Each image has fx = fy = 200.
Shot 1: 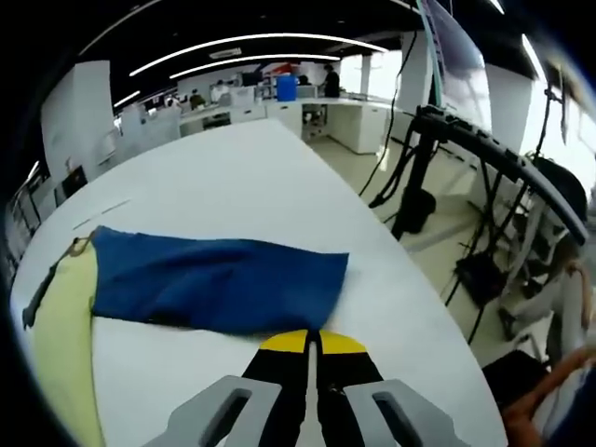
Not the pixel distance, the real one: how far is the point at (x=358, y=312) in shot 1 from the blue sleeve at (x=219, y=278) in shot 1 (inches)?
5.0 in

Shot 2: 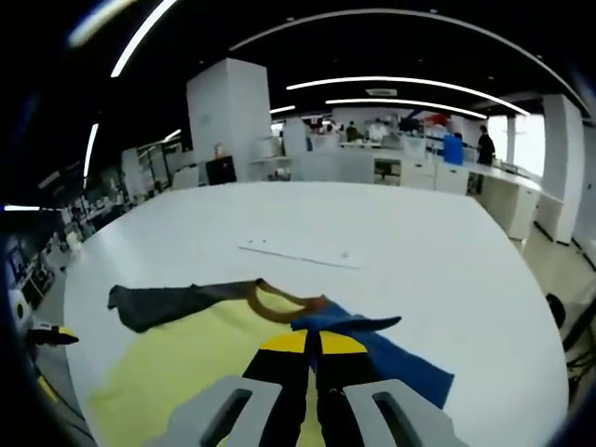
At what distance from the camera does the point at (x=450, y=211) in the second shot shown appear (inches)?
21.6 in

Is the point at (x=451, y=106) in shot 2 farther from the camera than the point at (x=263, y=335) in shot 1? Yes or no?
yes

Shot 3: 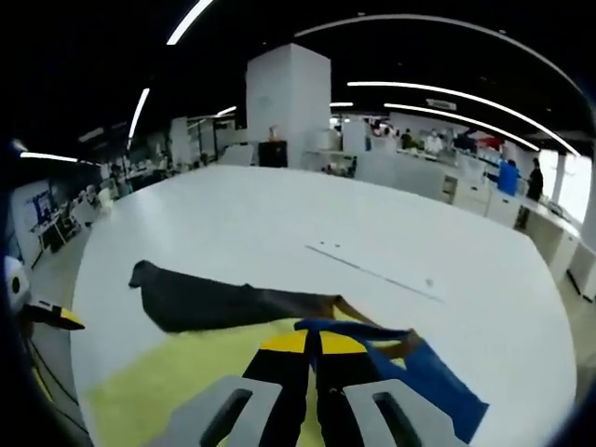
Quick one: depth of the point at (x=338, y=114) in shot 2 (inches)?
216.2 in

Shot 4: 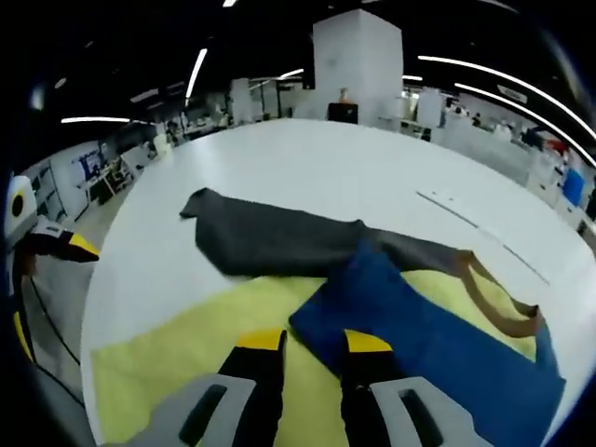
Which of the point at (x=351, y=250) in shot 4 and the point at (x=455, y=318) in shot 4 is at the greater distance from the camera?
the point at (x=351, y=250) in shot 4

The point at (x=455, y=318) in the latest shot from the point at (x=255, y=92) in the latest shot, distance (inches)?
221.5 in

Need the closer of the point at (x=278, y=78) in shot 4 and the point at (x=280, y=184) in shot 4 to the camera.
the point at (x=280, y=184) in shot 4

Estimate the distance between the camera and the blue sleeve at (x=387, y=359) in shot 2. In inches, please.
7.1 in

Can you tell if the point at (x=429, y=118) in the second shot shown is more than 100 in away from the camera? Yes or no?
yes

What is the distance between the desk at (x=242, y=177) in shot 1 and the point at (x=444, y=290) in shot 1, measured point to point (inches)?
51.9 in

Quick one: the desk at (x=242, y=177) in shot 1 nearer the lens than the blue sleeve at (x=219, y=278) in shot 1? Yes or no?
no

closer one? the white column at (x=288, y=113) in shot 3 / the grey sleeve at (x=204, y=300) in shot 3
the grey sleeve

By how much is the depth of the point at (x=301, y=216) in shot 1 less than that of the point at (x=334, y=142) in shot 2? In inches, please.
76.5 in

